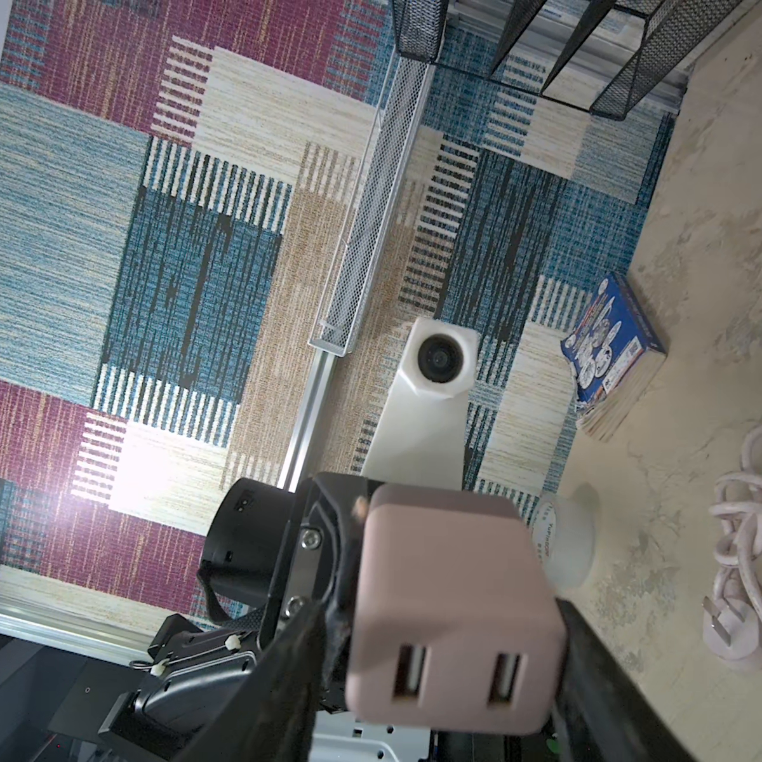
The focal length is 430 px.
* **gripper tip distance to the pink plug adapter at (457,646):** 1.7 cm
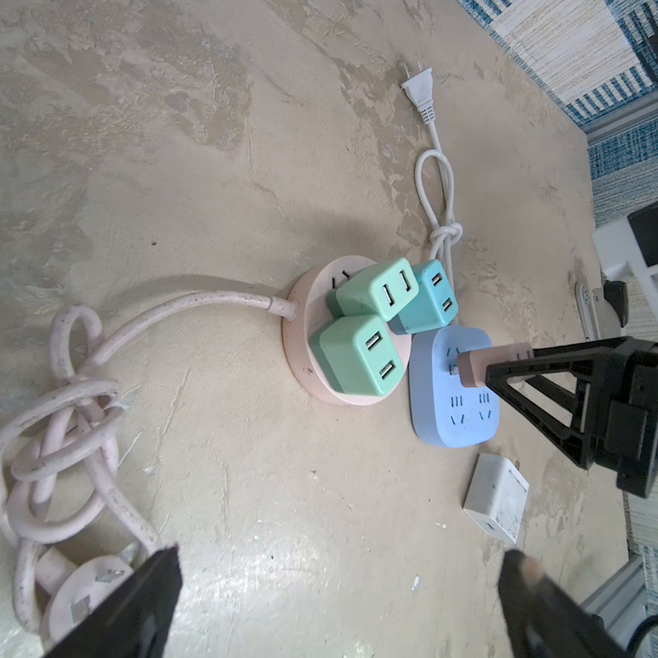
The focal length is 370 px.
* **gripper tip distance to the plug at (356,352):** 11.1 cm
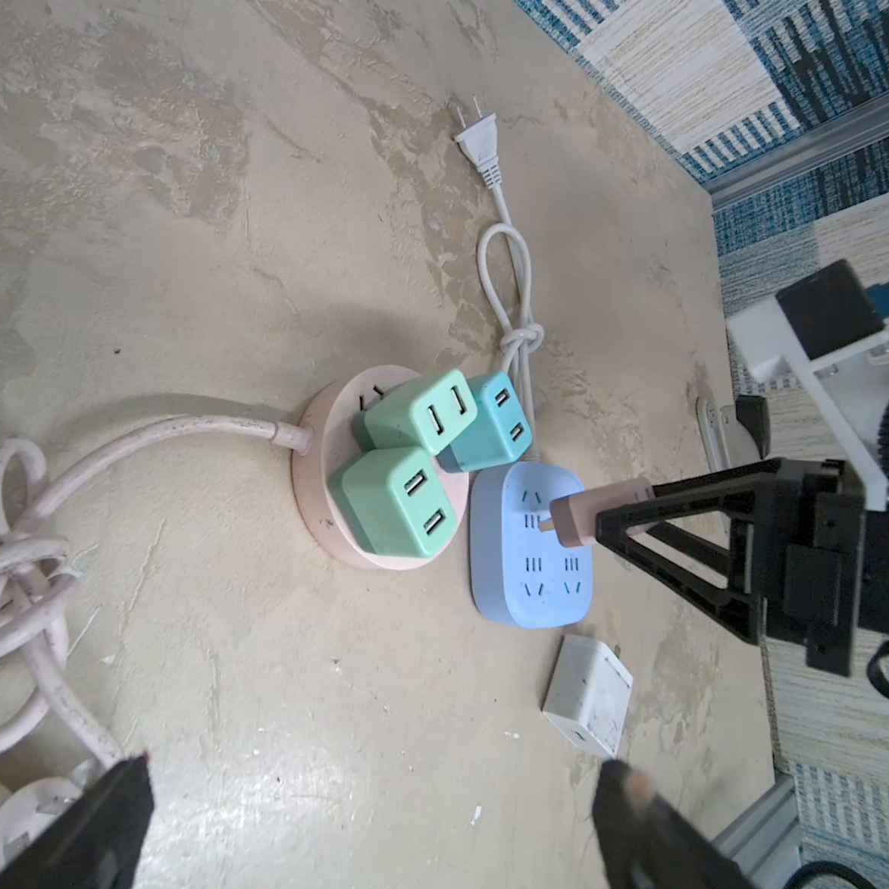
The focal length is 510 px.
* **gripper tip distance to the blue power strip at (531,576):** 24.8 cm
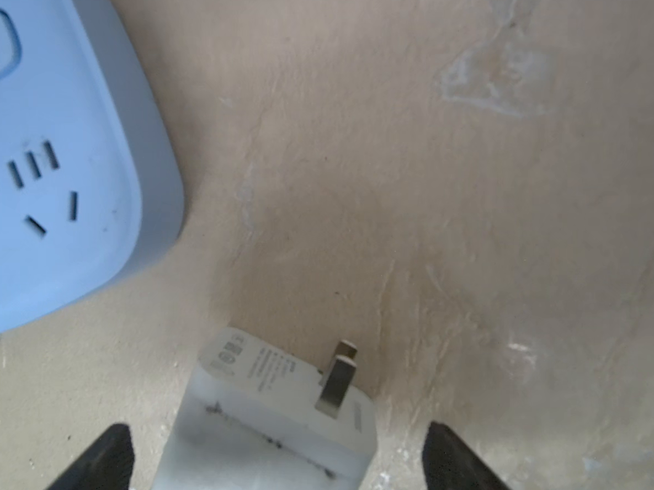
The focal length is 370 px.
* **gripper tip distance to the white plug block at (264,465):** 0.7 cm
